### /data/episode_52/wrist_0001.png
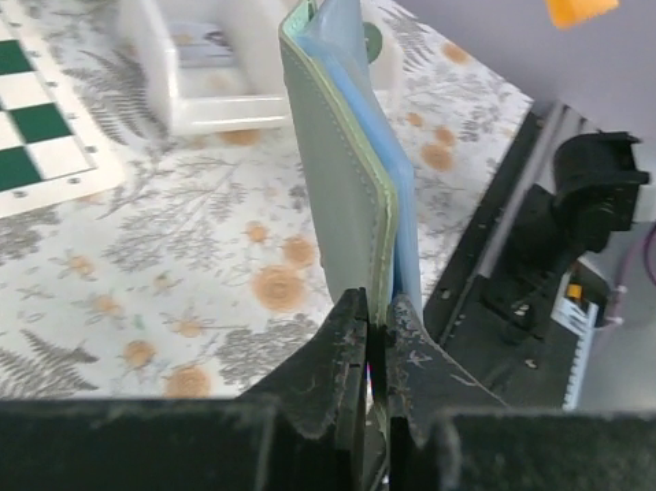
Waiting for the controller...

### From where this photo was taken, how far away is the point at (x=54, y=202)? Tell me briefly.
Maybe 0.447 meters.

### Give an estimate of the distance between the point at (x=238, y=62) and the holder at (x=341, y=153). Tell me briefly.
Around 0.499 meters.

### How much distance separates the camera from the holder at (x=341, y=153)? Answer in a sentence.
It's roughly 0.130 meters from the lens.

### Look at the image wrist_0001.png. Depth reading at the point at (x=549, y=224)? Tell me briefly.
About 0.535 meters from the camera.

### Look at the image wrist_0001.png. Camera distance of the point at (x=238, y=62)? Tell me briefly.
0.593 meters from the camera.

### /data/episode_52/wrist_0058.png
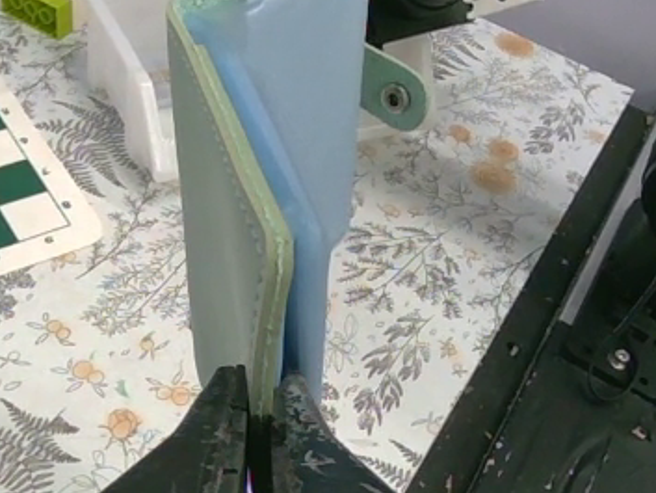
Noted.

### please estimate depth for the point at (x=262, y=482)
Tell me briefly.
Depth: 0.127 meters.

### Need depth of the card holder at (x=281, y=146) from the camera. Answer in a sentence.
I'd estimate 0.130 meters.

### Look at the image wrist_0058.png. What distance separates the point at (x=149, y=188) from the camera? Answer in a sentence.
The depth is 0.578 meters.

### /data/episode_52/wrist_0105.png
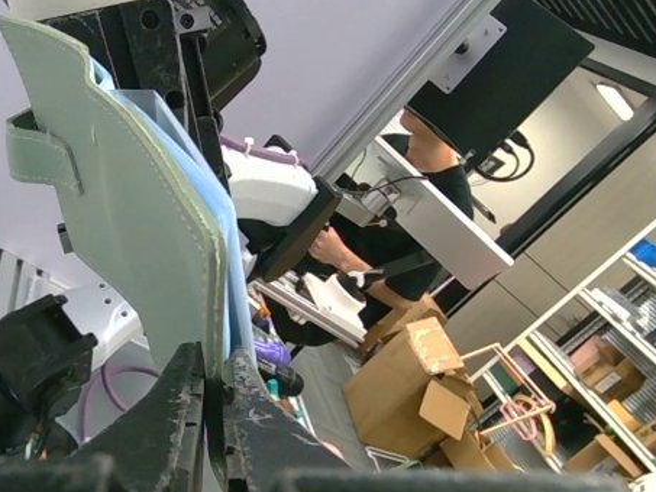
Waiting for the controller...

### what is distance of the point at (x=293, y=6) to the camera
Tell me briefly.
Looks like 0.736 meters.

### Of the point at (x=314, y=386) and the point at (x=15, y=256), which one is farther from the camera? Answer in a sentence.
I think the point at (x=314, y=386).

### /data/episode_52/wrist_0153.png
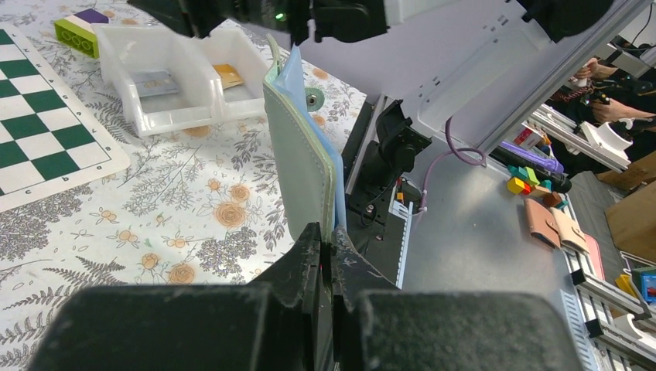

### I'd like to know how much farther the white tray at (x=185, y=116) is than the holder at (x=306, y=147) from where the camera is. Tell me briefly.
Roughly 0.355 meters farther from the camera.

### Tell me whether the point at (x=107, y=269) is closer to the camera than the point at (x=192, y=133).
Yes

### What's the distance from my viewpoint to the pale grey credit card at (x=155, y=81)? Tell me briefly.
0.547 meters.

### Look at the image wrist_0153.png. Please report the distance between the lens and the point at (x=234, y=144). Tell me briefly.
0.543 meters from the camera.

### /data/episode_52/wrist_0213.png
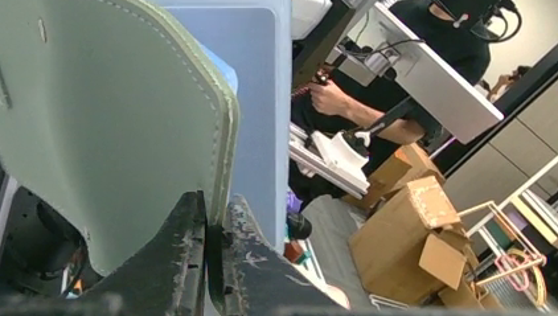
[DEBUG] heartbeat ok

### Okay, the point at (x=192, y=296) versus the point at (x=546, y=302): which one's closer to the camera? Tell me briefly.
The point at (x=192, y=296), by the look of it.

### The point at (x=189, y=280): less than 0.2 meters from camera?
Yes

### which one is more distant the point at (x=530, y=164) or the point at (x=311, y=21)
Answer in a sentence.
The point at (x=530, y=164) lies farther out.

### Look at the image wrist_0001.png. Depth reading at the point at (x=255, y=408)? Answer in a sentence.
It's 0.036 meters away.

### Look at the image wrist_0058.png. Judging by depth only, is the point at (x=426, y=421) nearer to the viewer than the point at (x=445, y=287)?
Yes

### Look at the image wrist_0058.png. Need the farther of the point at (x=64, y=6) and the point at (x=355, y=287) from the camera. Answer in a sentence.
That's the point at (x=64, y=6).

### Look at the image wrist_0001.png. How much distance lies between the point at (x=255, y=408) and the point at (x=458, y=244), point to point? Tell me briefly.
About 0.551 meters.

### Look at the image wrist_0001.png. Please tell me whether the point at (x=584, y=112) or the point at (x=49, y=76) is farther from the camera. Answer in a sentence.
That's the point at (x=584, y=112).

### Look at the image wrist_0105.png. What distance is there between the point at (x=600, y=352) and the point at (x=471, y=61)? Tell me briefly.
Approximately 3.823 meters.

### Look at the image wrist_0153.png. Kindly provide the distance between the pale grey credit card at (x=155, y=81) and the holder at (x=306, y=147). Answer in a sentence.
The distance is about 0.530 meters.

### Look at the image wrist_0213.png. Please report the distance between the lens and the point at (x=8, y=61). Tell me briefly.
About 0.174 meters from the camera.

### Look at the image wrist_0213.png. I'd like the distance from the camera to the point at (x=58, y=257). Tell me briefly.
0.553 meters.

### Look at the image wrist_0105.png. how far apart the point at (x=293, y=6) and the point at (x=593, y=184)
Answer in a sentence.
My estimate is 4.559 meters.

